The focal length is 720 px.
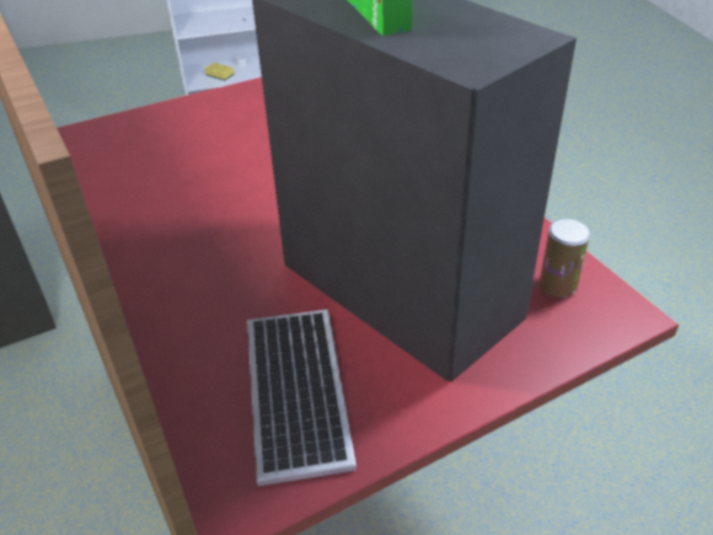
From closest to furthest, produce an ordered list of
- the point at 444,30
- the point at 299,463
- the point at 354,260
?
the point at 444,30 < the point at 299,463 < the point at 354,260

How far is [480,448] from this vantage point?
190.5cm

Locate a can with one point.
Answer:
(563, 258)

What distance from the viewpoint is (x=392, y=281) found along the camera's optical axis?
1058mm

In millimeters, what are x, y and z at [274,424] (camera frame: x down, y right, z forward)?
(219, -113, 1013)

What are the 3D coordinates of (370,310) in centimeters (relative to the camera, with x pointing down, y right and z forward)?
(6.8, 2.3, 114.5)

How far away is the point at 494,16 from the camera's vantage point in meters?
0.914

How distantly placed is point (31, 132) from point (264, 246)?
825mm

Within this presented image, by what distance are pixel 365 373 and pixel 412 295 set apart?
0.488ft

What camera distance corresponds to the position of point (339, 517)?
5.807 ft

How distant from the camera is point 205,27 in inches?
100.84

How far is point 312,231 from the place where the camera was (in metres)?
1.161

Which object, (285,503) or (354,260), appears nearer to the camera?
(285,503)

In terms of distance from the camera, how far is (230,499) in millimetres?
943

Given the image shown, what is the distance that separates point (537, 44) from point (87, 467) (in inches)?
62.79

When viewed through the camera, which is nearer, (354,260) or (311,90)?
(311,90)

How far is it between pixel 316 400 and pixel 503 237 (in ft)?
1.149

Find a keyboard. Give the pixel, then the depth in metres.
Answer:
(296, 399), 1.046 metres

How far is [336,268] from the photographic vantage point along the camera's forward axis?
3.814 feet
